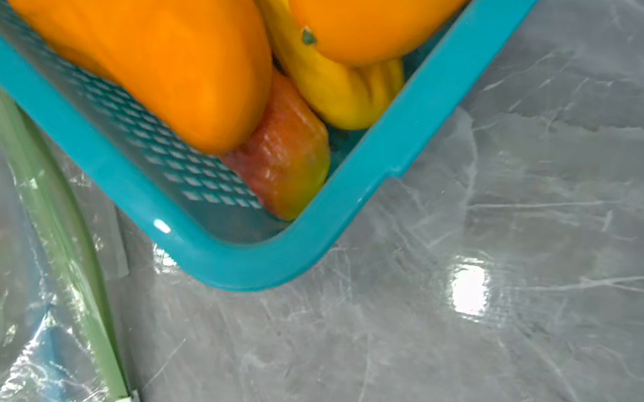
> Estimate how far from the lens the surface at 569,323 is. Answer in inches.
About 8.7 in.
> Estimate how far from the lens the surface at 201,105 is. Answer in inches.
About 7.0 in.
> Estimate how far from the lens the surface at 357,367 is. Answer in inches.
About 9.1 in.
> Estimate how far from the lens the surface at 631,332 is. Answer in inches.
About 8.5 in.
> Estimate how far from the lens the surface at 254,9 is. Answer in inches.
About 7.1 in.
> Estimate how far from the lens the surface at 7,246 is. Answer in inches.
About 10.8 in.
